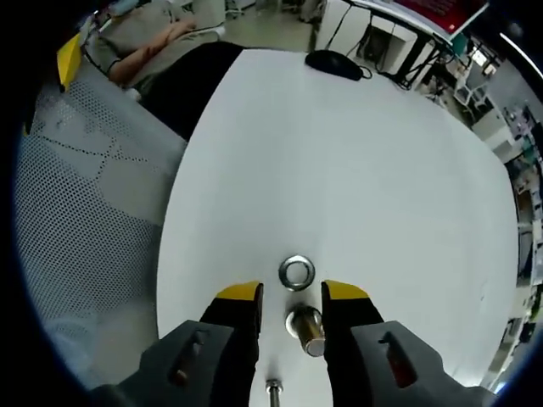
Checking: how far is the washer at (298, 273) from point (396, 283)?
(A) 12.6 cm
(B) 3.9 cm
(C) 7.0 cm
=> (A) 12.6 cm
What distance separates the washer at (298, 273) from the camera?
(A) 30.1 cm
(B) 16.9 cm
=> (B) 16.9 cm
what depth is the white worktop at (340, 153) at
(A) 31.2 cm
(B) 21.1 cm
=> (B) 21.1 cm
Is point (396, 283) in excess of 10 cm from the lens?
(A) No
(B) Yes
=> (B) Yes
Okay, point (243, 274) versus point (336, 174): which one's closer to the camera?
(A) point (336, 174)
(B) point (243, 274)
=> (B) point (243, 274)
